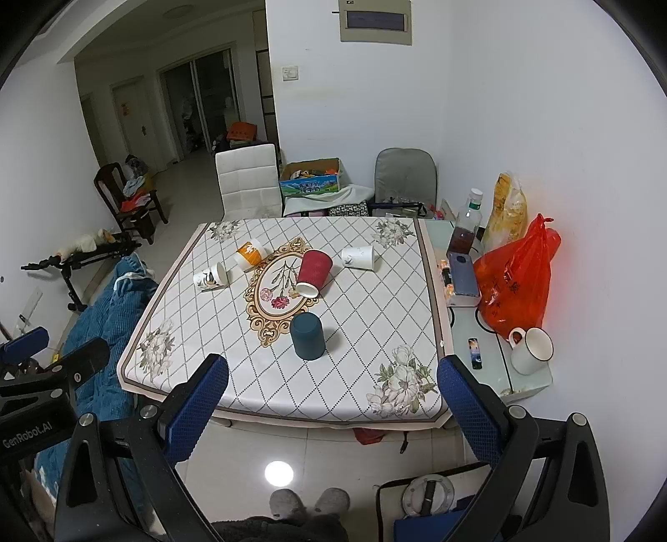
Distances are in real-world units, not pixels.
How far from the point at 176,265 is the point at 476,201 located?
101.7 cm

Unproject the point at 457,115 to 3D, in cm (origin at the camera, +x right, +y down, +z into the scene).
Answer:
(63.3, -84.2, 97.4)

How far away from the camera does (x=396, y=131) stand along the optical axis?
4.278 feet

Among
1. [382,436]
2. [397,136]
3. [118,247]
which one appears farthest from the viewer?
[118,247]

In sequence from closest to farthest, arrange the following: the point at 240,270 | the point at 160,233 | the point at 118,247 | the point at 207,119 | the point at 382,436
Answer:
the point at 240,270, the point at 382,436, the point at 118,247, the point at 160,233, the point at 207,119

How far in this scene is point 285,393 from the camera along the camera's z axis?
0.52 m

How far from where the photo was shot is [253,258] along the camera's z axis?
0.75 meters

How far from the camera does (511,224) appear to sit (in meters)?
0.59

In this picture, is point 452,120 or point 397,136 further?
point 397,136

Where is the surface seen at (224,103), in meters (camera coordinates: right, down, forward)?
(-1.902, -3.172, 3.424)

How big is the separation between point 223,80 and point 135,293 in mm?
4193

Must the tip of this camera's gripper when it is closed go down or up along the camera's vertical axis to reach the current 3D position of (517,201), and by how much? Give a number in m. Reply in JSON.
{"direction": "up", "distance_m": 0.261}

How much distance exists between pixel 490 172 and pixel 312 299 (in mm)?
811

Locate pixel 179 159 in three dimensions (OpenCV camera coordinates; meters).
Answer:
(-2.955, -2.385, 3.929)

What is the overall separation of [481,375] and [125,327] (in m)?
1.40

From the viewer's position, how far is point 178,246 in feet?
6.96

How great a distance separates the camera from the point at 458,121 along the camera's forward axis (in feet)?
3.22

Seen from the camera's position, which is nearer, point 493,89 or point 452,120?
point 493,89

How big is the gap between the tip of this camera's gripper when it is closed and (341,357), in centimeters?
46.8

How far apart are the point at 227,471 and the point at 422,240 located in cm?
133.9

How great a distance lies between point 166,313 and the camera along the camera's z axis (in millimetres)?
673

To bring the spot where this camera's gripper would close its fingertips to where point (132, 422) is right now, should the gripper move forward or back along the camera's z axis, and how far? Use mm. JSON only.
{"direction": "back", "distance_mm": 71}

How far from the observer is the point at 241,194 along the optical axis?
153.5 centimetres

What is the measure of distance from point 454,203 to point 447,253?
0.59 metres

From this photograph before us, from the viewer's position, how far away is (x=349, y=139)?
1.39 m

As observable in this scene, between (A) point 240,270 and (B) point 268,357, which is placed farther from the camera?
(A) point 240,270

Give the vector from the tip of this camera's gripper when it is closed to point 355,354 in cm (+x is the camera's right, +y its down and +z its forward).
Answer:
(5.4, 12.9, 45.1)
